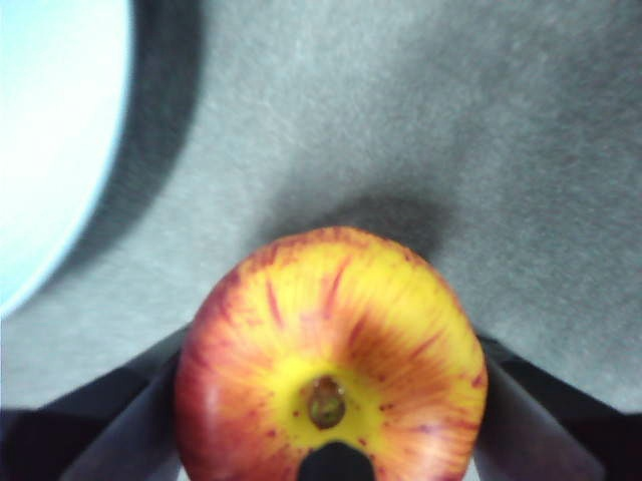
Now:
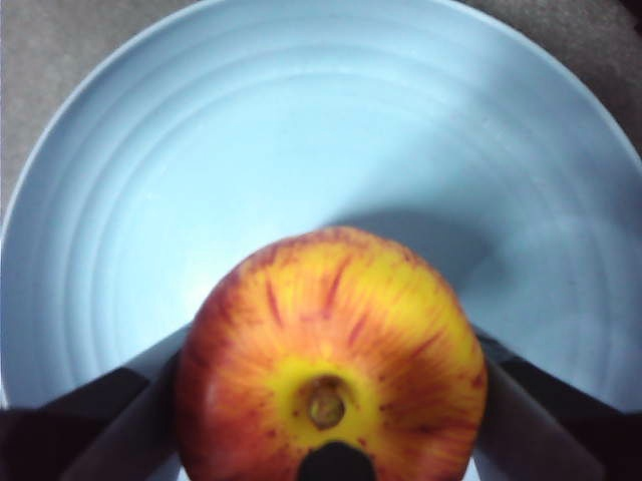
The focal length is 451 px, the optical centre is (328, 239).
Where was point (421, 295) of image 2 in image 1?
moved
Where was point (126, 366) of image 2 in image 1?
on the gripper
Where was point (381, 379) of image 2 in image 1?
moved
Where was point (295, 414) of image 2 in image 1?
moved
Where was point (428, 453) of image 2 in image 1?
moved
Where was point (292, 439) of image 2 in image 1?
moved
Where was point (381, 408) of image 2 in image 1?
moved
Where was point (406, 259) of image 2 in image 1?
moved
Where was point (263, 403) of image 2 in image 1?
moved
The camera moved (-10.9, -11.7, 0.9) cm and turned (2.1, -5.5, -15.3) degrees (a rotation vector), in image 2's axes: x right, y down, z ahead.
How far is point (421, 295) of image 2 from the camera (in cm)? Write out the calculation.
Same point in image 1: it moved, so can't triangulate
Depth ≈ 8.8 cm
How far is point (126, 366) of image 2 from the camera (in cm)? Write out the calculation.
Same point in image 1: it moves with the camera, so can't triangulate
Depth ≈ 9.7 cm
